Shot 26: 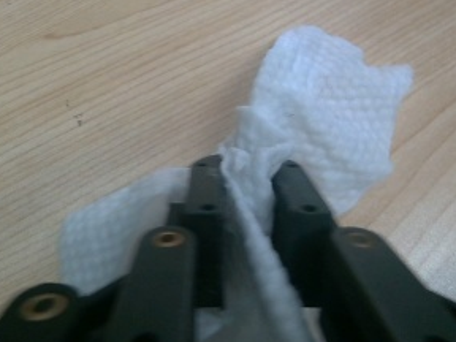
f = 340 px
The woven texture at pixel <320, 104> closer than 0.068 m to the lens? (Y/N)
N
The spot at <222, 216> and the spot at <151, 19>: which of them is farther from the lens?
the spot at <151, 19>
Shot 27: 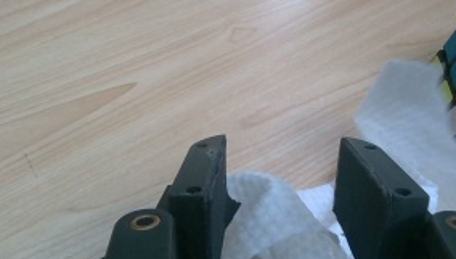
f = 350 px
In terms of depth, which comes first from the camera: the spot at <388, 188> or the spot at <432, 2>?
the spot at <388, 188>
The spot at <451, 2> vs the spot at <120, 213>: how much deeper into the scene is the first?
0.099 m
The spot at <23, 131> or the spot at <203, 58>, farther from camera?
the spot at <203, 58>
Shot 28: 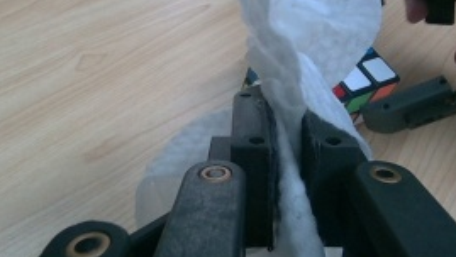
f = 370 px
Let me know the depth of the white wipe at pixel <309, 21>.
0.099 m
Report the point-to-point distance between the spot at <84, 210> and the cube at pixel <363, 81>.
0.148 m
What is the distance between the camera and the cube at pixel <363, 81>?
0.179 m
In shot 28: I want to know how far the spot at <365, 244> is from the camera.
0.068 m
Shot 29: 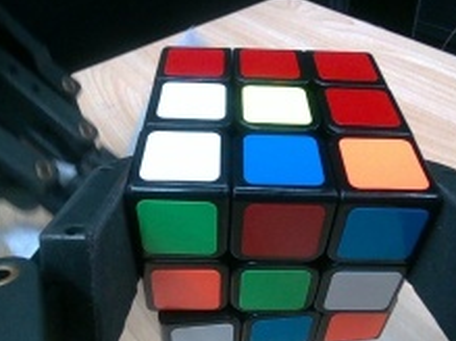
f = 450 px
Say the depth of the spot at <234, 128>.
0.084 m
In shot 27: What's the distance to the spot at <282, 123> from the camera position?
0.186 m
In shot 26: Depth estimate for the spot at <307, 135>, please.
0.100 m
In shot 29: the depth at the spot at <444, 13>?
1.358 m
